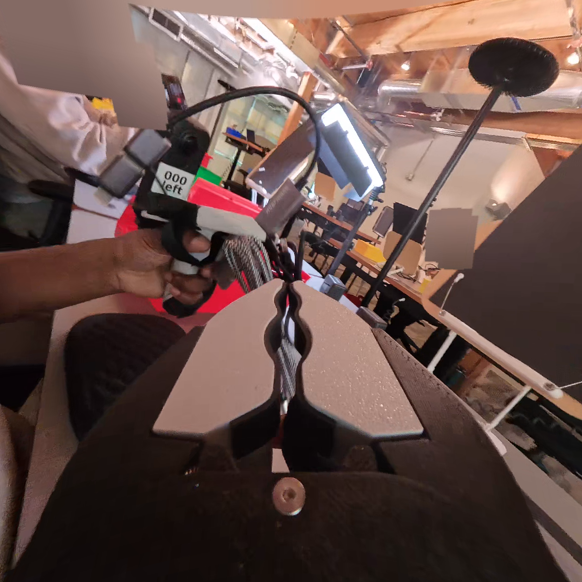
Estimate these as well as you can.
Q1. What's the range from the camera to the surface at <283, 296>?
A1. 118 millimeters

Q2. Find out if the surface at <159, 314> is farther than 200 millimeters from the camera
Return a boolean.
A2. true

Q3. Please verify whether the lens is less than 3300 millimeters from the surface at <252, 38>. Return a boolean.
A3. false

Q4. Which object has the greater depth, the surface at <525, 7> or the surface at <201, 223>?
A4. the surface at <525, 7>

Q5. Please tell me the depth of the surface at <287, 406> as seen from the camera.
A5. 223 millimeters

